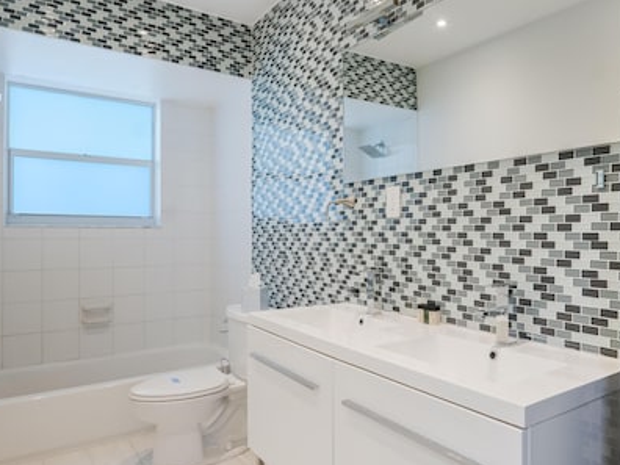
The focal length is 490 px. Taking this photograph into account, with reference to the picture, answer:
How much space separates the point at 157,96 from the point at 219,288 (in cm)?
156

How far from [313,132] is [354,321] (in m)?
1.11

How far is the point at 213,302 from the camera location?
13.8ft

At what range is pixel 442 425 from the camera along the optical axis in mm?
1096

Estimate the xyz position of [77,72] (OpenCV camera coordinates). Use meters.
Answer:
(-1.49, -1.04, 3.45)

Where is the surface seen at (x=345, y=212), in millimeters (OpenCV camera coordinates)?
(183, -102, 2436)

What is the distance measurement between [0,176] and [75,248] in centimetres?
64

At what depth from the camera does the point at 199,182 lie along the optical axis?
165 inches

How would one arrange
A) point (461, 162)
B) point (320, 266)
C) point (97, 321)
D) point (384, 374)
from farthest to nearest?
point (97, 321), point (320, 266), point (461, 162), point (384, 374)

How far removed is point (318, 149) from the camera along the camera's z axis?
264cm

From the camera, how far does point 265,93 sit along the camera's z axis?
10.6 ft

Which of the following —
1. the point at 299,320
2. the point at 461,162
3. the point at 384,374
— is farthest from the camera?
the point at 299,320

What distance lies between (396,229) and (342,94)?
0.76m

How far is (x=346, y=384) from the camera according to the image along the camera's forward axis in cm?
145

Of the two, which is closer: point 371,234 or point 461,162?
point 461,162

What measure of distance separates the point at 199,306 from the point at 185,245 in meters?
0.51

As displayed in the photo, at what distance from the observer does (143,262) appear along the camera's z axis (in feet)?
13.1

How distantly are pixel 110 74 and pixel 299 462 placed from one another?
2803mm

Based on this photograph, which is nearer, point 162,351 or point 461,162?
point 461,162

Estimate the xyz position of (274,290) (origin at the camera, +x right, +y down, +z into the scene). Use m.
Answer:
(-0.20, 0.36, 3.12)

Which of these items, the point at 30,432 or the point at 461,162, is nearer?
the point at 461,162

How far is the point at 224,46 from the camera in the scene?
331 cm

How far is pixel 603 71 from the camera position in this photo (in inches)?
49.9
